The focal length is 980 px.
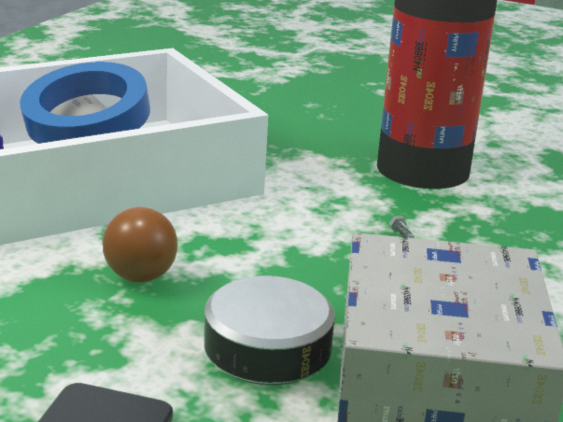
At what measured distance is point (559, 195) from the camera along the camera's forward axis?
2.969ft

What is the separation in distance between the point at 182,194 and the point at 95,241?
9.0cm

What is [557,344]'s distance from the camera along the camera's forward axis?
56.8 centimetres

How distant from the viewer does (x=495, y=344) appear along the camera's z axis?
56.3 cm

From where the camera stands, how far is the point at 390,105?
2.930 ft

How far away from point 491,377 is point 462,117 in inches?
14.62

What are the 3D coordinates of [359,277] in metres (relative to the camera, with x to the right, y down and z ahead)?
(0.050, 0.042, 0.623)

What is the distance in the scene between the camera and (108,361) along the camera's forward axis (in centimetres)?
63.5

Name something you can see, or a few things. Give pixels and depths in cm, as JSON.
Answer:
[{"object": "can", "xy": [268, 330], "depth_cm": 61.6}, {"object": "bolt", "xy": [401, 227], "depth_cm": 81.0}, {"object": "box", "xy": [450, 346], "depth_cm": 55.9}]

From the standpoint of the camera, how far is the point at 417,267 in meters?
0.639

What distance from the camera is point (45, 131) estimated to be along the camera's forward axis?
2.655 feet

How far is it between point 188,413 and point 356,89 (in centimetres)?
62.1

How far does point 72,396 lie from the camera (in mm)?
587

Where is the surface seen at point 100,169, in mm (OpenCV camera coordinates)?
(-144, -33, 780)
